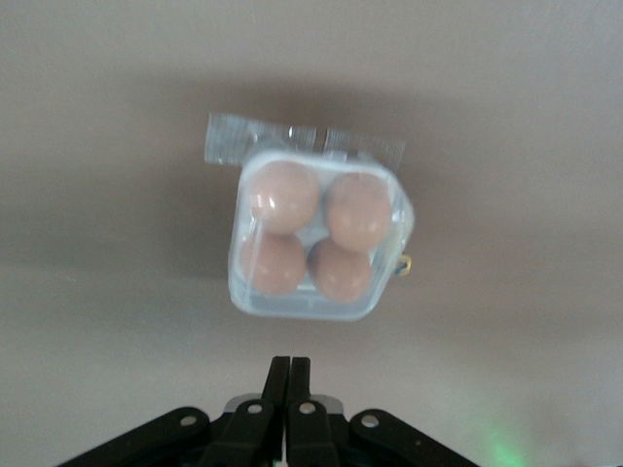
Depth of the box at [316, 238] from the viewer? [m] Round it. 0.25
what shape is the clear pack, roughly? Roughly square, rounded corners
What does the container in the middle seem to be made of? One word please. Plastic
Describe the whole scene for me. A small clear pack holding four brown eggs sits on a plain greyish-beige surface, with strips of clear tape or film at its top edge. The black gripper fingers are closed at the bottom of the view, and there's a faint green glow in the lower right corner.
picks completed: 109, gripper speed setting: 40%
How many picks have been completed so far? 109 picks
